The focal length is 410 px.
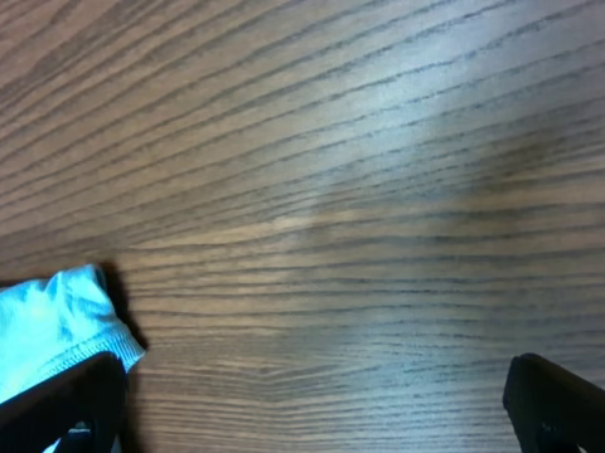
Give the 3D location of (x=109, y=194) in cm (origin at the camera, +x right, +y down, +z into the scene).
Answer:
(-9.9, -1.7, 21.2)

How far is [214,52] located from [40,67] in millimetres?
100

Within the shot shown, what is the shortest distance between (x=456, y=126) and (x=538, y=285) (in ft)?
0.22

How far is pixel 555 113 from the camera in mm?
138

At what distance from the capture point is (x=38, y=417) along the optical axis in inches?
2.68

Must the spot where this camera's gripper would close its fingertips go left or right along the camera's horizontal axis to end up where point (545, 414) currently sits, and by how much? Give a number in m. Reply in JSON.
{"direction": "right", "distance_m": 0.045}

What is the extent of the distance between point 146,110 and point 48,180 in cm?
7.7

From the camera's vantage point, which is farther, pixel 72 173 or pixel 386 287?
pixel 72 173

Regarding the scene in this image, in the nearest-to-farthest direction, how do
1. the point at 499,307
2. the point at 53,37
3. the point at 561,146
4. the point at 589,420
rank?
the point at 589,420 < the point at 561,146 < the point at 499,307 < the point at 53,37

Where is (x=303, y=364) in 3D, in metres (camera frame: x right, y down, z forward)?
(0.001, 0.066, 0.197)

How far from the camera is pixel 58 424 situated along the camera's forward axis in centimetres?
7.3

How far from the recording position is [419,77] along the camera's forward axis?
0.15 metres

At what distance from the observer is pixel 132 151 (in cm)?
20.1

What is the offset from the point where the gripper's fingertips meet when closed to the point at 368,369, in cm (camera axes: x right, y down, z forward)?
(2.8, 3.1, 9.1)

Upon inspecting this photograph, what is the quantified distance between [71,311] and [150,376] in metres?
0.06

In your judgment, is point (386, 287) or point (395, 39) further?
point (386, 287)

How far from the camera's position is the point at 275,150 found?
0.18 m

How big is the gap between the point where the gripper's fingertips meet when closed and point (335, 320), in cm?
9.2

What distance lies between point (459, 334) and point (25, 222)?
0.24 m

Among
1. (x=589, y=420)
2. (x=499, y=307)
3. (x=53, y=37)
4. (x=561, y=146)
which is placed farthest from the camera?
(x=53, y=37)

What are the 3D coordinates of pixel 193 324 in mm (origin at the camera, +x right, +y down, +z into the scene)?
(-56, 51, 214)

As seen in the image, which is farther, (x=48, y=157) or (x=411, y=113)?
(x=48, y=157)

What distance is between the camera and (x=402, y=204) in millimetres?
163

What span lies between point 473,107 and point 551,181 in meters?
0.04

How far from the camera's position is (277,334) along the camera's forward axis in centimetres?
19.8

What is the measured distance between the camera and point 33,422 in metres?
0.07

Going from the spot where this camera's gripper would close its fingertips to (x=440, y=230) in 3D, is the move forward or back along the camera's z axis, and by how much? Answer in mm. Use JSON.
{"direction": "forward", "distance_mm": 66}
